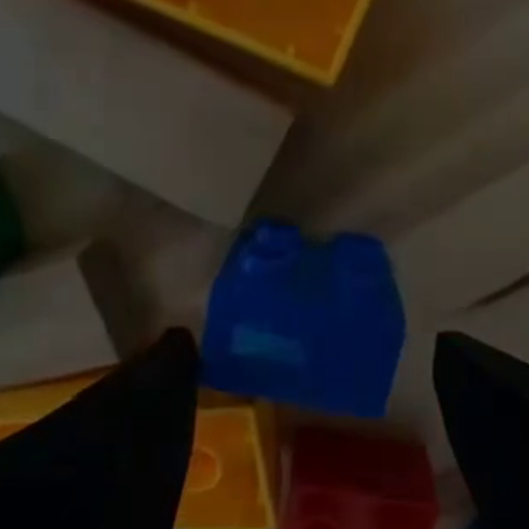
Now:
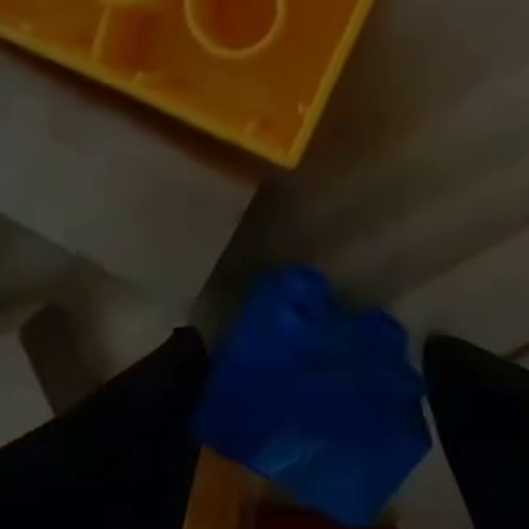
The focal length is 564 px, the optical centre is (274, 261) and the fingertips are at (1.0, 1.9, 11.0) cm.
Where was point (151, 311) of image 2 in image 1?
[195, 241]
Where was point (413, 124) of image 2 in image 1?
[438, 55]
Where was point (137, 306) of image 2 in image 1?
[180, 238]
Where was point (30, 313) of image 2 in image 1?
[83, 245]
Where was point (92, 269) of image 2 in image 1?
[138, 205]
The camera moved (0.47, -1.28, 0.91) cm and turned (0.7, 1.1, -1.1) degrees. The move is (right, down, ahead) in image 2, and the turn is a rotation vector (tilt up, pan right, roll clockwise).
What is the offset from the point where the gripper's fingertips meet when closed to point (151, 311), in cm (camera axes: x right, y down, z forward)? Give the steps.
Match in image 1: (195, 241)
Lens distortion: small
Corrected for the turn = (195, 241) rotated by (-0.7, -1.1, 1.1) degrees = (184, 246)
Disparity in y = 246 − 311 = -65 px
Pixels from centre = 246 − 261 = -15 px
Depth = (focal length × move down − pixels from centre × move ahead) ÷ disparity = (564 × (-1.28) − (-15) × 0.91) ÷ (-65) = (-721.92 − (-13.65)) ÷ (-65) = -708.27 ÷ (-65) = 10.9 cm
Right of the camera = (x − centre x) × depth ÷ focal length = (151 − 274) × 10.9 ÷ 564 = -2.4 cm
Down from the camera = (y − centre y) × depth ÷ focal length = (311 − 261) × 10.9 ÷ 564 = 1.0 cm
Offset = (right, down, depth) − fingertips = (-2.4, 1.0, 10.9) − (1.0, 1.9, 11.0) = (-3.4, -0.9, -0.1) cm
Is that point where the fingertips would close? maybe
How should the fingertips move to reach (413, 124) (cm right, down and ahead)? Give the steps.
Match in image 1: (438, 55)
Lens distortion: small
Corrected for the turn = (438, 55) rotated by (-0.7, -1.1, 1.1) degrees = (429, 67)
Disparity in y = 67 − 124 = -57 px
Pixels from centre = 67 − 261 = -194 px
Depth = (focal length × move down − pixels from centre × move ahead) ÷ disparity = (564 × (-1.28) − (-194) × 0.91) ÷ (-57) = (-721.92 − (-176.54)) ÷ (-57) = -545.38 ÷ (-57) = 9.6 cm
Right of the camera = (x − centre x) × depth ÷ focal length = (413 − 274) × 9.6 ÷ 564 = 2.4 cm
Down from the camera = (y − centre y) × depth ÷ focal length = (124 − 261) × 9.6 ÷ 564 = -2.3 cm
Offset = (right, down, depth) − fingertips = (2.4, -2.3, 9.6) − (1.0, 1.9, 11.0) = (1.4, -4.2, -1.4) cm
Is that point where the fingertips would close? no
